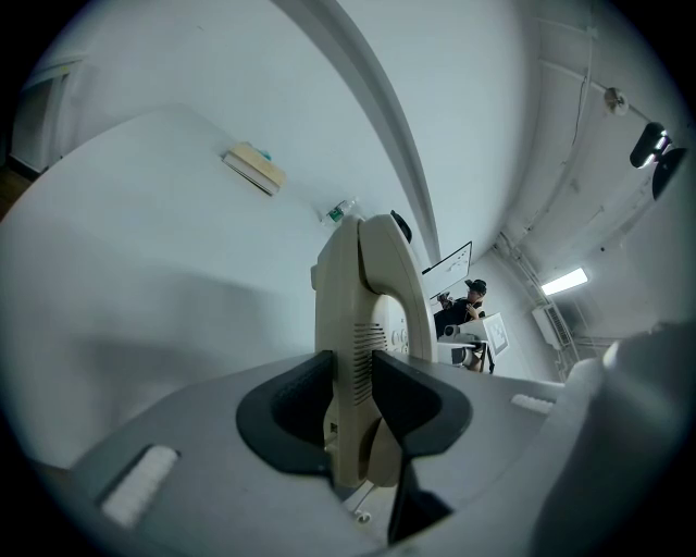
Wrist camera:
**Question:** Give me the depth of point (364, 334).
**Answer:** The distance between the lens and point (364, 334) is 11.2 centimeters.

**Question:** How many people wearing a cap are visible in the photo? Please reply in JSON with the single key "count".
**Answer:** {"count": 1}

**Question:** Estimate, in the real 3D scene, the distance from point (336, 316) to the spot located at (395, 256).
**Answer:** The distance of point (336, 316) from the spot located at (395, 256) is about 5.9 centimeters.

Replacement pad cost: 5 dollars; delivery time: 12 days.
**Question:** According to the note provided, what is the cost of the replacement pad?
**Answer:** 5 dollars

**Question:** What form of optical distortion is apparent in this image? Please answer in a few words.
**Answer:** Strong fisheye curvature

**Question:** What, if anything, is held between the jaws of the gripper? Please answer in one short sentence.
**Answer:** The gripper is holding a beige plastic object with a slotted vent.

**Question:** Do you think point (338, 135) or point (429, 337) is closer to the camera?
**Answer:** Of point (338, 135) and point (429, 337), the shallower in depth is point (429, 337).

